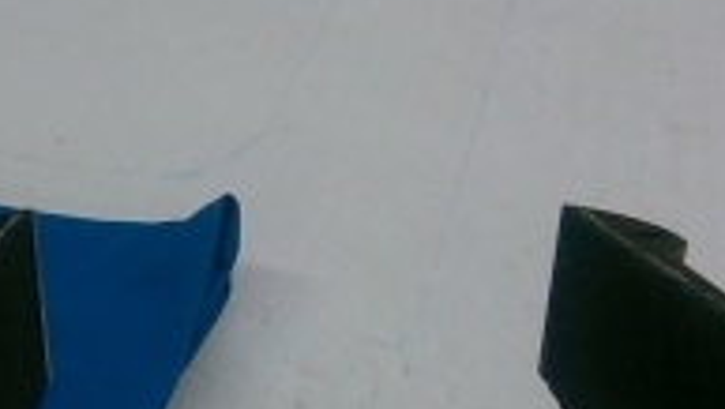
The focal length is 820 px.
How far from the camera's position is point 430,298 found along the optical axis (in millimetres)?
232

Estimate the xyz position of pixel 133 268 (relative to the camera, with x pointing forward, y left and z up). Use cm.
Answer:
(23.0, 6.7, -1.8)

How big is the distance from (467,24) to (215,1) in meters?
0.112

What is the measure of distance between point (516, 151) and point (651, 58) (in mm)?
73

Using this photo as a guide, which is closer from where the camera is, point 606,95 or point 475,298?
point 475,298

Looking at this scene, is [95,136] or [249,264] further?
[95,136]

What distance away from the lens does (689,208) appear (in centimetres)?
25.7

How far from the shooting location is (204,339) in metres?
0.222

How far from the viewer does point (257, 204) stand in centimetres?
26.5

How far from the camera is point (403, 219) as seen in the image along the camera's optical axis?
0.844 feet

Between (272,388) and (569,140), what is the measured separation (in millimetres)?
134

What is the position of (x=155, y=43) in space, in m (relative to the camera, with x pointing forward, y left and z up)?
(0.346, 0.089, 0.069)

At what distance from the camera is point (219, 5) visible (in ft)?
1.205

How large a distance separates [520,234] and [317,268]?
60mm

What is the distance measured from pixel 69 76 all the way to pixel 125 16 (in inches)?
1.96

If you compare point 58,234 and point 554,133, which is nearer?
point 58,234

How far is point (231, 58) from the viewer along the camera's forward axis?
1.091ft

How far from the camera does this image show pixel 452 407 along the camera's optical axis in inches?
8.08

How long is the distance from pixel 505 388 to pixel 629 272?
0.120m

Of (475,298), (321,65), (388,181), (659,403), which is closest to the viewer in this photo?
(659,403)

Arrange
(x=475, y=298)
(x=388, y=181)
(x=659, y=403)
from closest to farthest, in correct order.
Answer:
(x=659, y=403), (x=475, y=298), (x=388, y=181)

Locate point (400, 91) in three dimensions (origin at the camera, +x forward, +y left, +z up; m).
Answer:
(0.308, -0.012, 0.040)

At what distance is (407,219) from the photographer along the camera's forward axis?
0.844 ft
